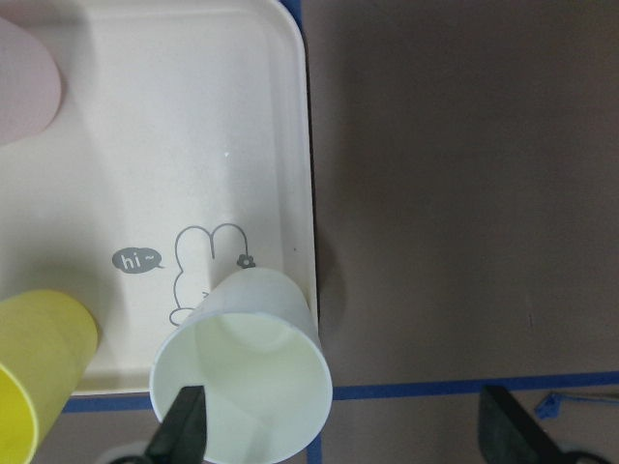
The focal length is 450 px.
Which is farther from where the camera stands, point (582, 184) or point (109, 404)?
point (109, 404)

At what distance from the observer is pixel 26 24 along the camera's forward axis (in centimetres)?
22.6

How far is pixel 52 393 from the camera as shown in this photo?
20.3 centimetres

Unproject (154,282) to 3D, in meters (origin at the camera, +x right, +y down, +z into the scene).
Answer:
(-0.094, 0.029, 0.266)

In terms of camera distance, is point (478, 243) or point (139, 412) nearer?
point (478, 243)

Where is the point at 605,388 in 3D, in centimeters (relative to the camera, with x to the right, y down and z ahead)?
(19.4, 10.2, 29.4)

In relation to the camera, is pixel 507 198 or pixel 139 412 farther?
pixel 139 412

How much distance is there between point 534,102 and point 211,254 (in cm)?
20.0

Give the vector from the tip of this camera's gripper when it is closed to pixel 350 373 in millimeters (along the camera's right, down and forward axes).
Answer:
(12, 32, 127)

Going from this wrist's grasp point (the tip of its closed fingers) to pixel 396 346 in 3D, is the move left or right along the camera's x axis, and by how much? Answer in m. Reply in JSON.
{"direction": "right", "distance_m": 0.041}

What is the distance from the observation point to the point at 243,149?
24.7 centimetres

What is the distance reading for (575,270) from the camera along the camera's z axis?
272mm

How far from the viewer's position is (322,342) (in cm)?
28.2

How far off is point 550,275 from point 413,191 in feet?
0.331

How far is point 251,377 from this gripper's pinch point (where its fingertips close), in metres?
0.104

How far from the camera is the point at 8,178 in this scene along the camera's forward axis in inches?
9.75

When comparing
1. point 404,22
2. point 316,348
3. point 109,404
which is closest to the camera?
point 316,348

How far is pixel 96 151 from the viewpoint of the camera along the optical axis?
245mm

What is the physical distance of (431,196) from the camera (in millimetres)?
258

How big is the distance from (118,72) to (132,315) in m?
0.140

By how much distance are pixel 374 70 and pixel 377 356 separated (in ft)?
0.562

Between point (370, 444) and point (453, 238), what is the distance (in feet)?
0.493

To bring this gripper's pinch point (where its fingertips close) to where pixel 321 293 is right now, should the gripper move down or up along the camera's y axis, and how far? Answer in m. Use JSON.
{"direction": "up", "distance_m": 0.021}

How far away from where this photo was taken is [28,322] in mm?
218

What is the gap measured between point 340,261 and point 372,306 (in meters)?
0.036

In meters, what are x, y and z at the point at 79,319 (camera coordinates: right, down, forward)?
(-0.131, 0.048, 0.254)

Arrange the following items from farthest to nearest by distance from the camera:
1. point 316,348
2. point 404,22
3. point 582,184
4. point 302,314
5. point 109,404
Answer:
point 109,404 → point 582,184 → point 404,22 → point 302,314 → point 316,348
